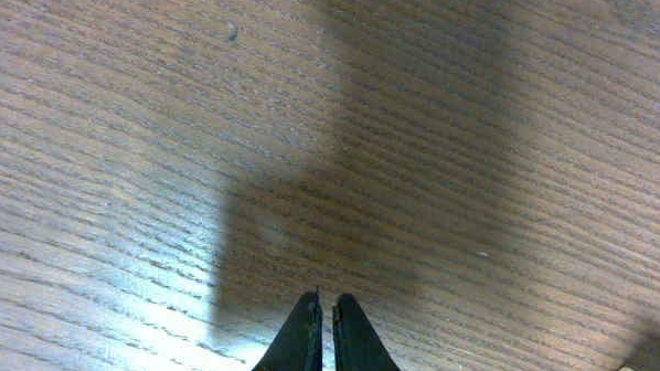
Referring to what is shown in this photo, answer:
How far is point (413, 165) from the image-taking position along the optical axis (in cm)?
11.1

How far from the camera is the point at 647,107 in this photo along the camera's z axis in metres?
0.117

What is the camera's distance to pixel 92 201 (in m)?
0.103

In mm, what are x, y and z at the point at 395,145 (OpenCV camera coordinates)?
(20, -12, 110)

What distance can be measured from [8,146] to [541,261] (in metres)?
0.165

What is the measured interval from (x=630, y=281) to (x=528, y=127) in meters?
0.064

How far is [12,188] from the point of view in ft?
0.330

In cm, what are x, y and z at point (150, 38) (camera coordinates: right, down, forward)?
(-5.2, -4.3, 10.2)

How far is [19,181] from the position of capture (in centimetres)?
10.1

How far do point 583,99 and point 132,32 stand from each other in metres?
0.140

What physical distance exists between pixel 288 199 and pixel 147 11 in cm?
6.8

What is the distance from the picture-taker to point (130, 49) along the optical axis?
4.01 inches

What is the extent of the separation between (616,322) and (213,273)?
0.134 meters

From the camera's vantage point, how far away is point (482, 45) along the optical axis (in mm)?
111

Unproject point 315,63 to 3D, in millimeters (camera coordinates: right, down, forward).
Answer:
(-4, -36, 107)

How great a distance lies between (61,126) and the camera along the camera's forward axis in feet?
0.332

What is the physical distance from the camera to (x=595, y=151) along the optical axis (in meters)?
0.116
